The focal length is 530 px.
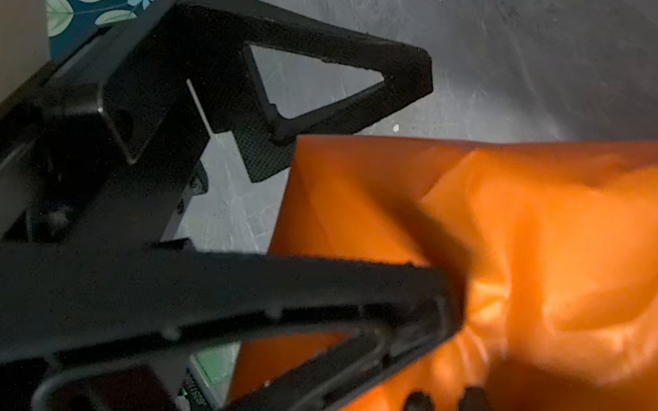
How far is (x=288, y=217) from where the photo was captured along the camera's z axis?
5.49 inches

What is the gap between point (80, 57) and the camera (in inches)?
6.02

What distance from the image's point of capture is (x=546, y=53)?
0.713 ft

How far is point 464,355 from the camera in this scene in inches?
4.29

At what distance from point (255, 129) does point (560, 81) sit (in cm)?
12.9

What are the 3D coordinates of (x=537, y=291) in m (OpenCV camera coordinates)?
(0.041, 0.015, 0.100)

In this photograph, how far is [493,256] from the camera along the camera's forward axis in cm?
10.7

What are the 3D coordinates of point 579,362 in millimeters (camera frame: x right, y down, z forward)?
(46, 26, 95)

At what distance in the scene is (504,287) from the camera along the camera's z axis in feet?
0.34

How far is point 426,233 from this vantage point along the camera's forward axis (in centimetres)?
11.7

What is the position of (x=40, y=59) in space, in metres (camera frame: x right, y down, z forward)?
(-0.069, -0.035, 0.143)

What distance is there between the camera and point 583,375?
9.4cm

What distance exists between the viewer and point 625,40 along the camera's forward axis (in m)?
0.19
